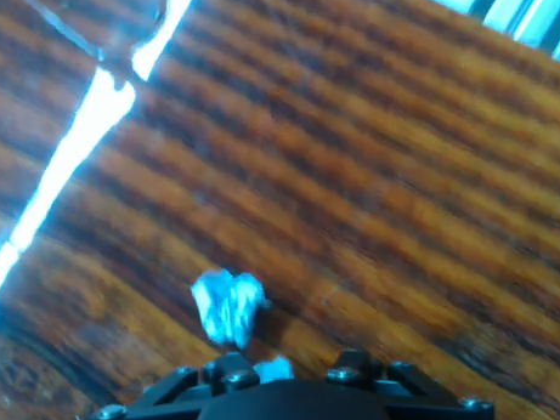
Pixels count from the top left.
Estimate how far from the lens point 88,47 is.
Estimated at 31.6 centimetres.
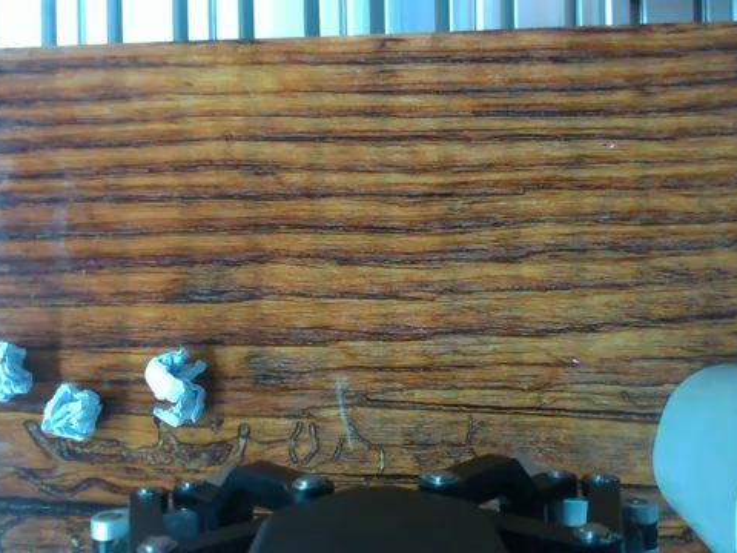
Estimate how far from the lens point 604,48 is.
Estimated at 42.4 centimetres.
